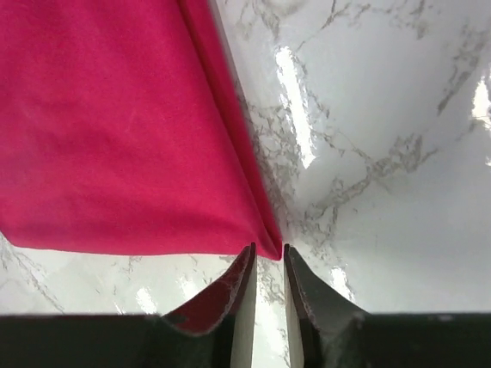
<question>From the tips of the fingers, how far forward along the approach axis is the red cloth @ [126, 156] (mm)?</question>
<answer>Close to 44 millimeters.</answer>
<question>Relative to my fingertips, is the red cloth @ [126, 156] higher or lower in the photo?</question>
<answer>In the photo, the red cloth @ [126, 156] appears higher than the fingertips.</answer>
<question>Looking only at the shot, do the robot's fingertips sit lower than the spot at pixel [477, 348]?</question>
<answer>No.</answer>
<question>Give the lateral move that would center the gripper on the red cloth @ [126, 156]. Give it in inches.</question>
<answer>Estimate: 2.7 inches to the left.</answer>
